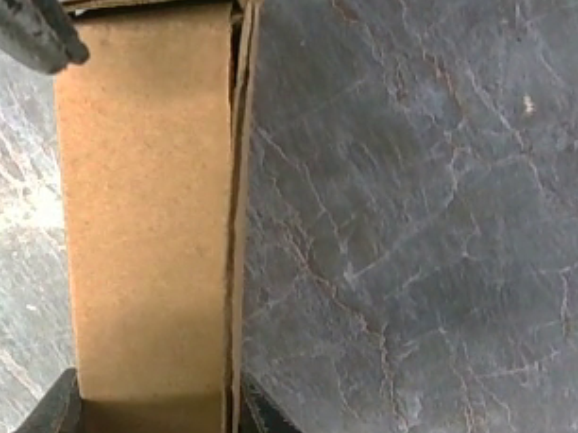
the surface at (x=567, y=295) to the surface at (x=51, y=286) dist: 13.5 centimetres
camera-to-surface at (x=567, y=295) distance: 19.3 centimetres
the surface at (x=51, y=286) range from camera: 20.1 centimetres
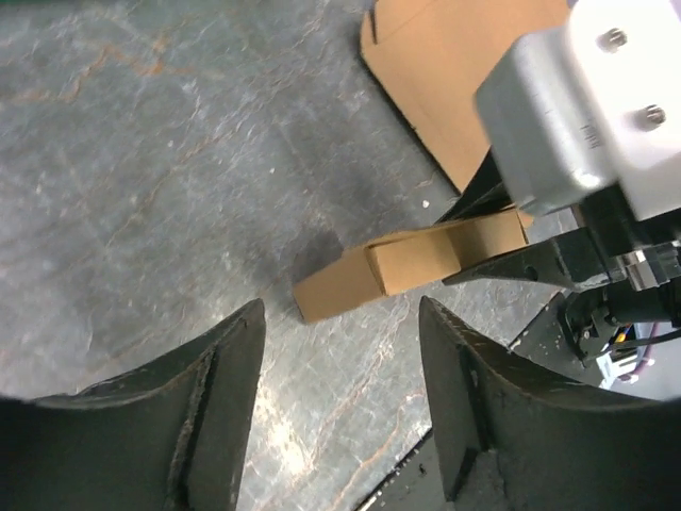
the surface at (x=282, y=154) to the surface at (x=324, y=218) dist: 5.1 centimetres
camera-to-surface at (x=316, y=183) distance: 28.8 centimetres
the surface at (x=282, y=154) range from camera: 27.7 centimetres
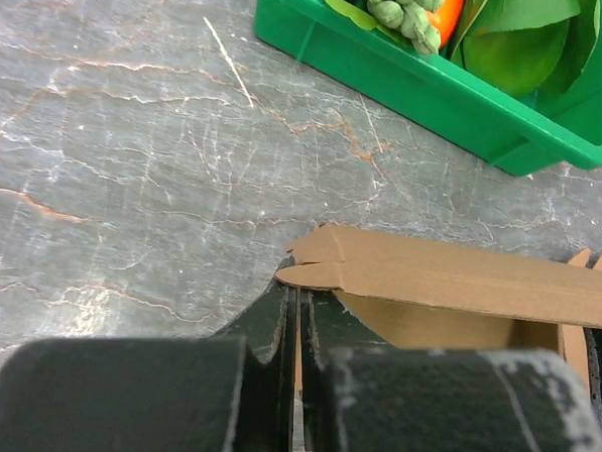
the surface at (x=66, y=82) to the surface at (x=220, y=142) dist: 8.9 centimetres
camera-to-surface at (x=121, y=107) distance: 22.1 centimetres
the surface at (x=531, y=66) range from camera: 28.7 centimetres
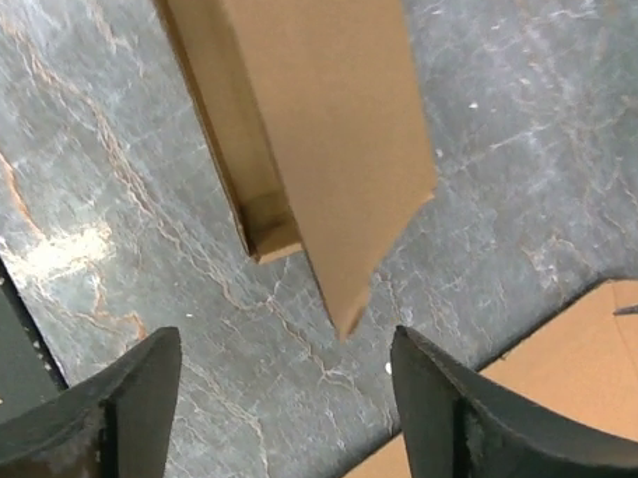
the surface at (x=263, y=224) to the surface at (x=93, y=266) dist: 7.6 centimetres
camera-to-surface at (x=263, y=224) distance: 24.6 centimetres
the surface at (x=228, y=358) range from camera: 26.0 centimetres
